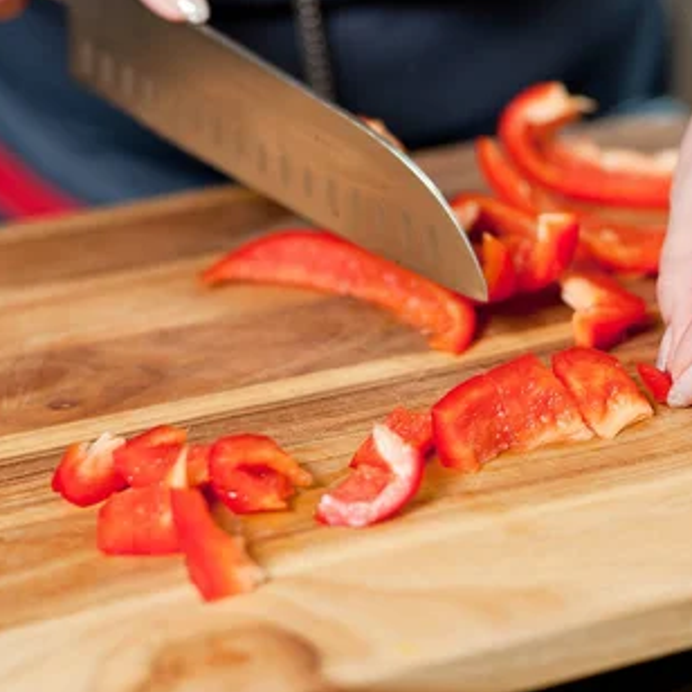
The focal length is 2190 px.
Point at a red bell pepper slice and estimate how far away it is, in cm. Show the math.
Position in the image: (351, 281)
Edge pixels: (234, 250), (475, 320)
Size in pixels = sqrt((475 - 234)**2 + (320 - 250)**2) = 251 px
Actual size ~ 7.8 cm
Depth = focal length * actual size / size in pixels = 2190 * 7.8 / 251 = 68.1 cm
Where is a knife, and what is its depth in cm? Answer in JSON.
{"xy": [250, 117], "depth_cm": 69.3}
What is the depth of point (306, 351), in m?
0.649
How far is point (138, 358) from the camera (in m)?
0.650
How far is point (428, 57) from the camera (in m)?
0.835
